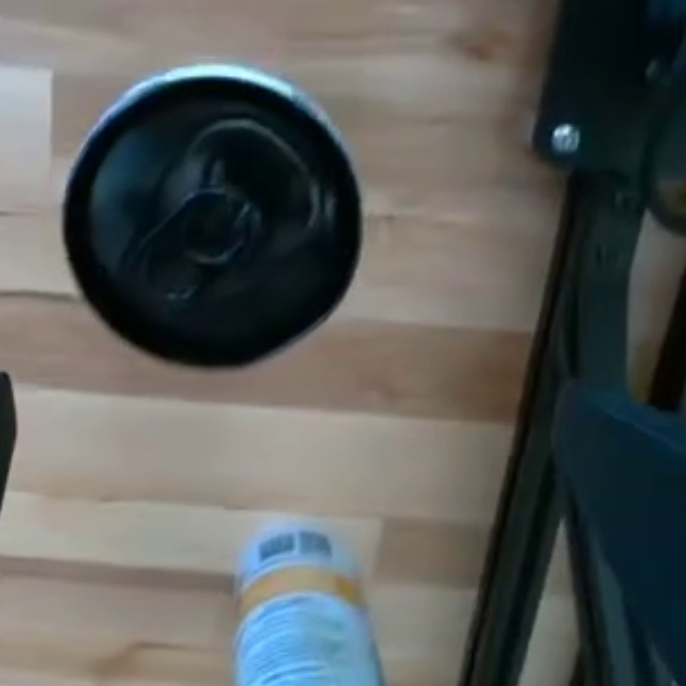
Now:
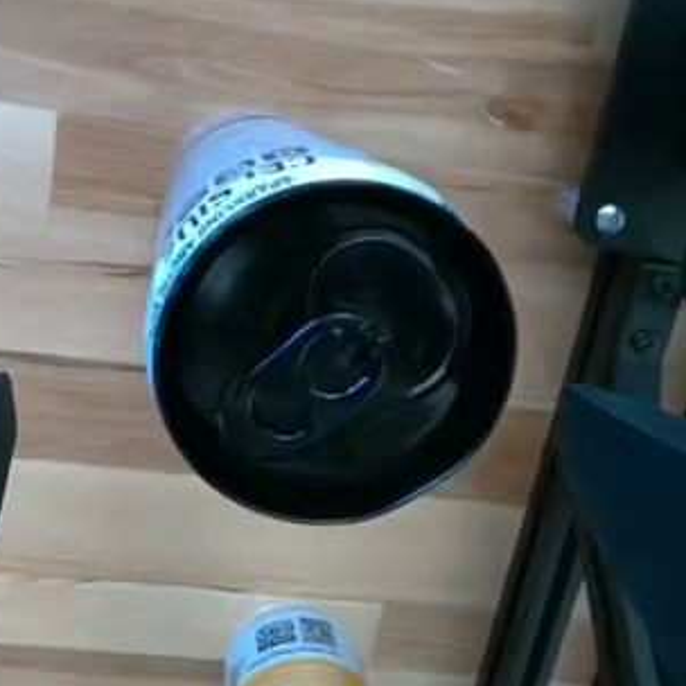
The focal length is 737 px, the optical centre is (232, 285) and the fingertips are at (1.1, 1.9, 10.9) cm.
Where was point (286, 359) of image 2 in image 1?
[169, 232]
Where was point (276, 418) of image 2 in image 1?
[168, 281]
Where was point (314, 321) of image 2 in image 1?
[187, 198]
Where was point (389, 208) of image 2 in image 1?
[244, 100]
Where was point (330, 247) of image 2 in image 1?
[196, 135]
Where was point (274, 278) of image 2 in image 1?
[158, 169]
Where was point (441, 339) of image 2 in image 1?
[297, 206]
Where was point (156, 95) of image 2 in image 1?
[140, 50]
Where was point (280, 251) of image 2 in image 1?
[160, 144]
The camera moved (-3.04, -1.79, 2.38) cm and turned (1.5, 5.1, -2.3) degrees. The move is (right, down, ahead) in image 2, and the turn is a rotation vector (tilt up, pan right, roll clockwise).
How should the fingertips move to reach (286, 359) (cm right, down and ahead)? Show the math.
Match in image 1: (169, 232)
Lens distortion: small
Without the rotation = (169, 232) rotated by (-1.5, -5.1, 2.3) degrees = (104, 247)
Shift in x = 104 - 286 = -182 px
Pixels from centre = 104 - 232 = -128 px
Depth = (focal length * move right - pixels from centre * move ahead) / shift = (737 * (-3.04) - (-128) * 2.38) / (-182) = (-2240.48 - (-304.64)) / (-182) = -1935.84 / (-182) = 10.6 cm
Right of the camera = (x - centre x) * depth / focal length = (286 - 232) * 10.6 / 737 = 0.8 cm
Down from the camera = (y - centre y) * depth / focal length = (359 - 285) * 10.6 / 737 = 1.1 cm
From the fingertips = (right, down, depth) - fingertips = (0.8, 1.1, 10.6) - (1.1, 1.9, 10.9) = (-0.3, -0.8, -0.3) cm
Between the fingers? yes
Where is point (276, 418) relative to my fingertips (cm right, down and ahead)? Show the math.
Match in image 1: (168, 281)
Lens distortion: small
Without the rotation = (168, 281) rotated by (-1.5, -5.1, 2.3) degrees = (101, 296)
Shift in x = 101 - 276 = -175 px
Pixels from centre = 101 - 232 = -131 px
Depth = (focal length * move right - pixels from centre * move ahead) / shift = (737 * (-3.04) - (-131) * 2.38) / (-175) = (-2240.48 - (-311.78)) / (-175) = -1928.7 / (-175) = 11.0 cm
Right of the camera = (x - centre x) * depth / focal length = (276 - 232) * 11.0 / 737 = 0.7 cm
Down from the camera = (y - centre y) * depth / focal length = (418 - 285) * 11.0 / 737 = 2.0 cm
From the fingertips = (right, down, depth) - fingertips = (0.7, 2.0, 11.0) - (1.1, 1.9, 10.9) = (-0.4, 0.1, 0.1) cm
Between the fingers? yes
